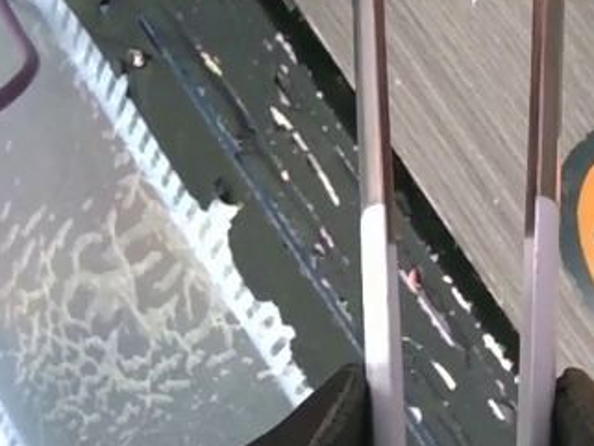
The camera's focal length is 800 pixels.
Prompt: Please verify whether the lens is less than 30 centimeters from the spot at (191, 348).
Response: No

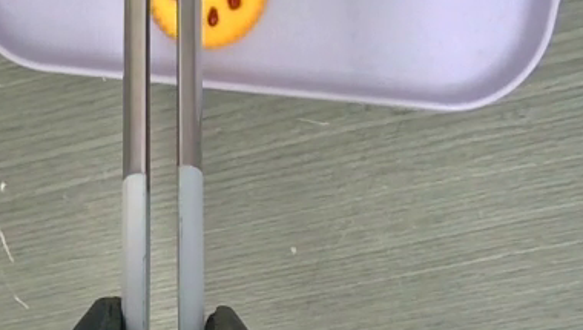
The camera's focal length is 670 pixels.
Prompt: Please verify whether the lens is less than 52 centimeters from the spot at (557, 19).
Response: Yes

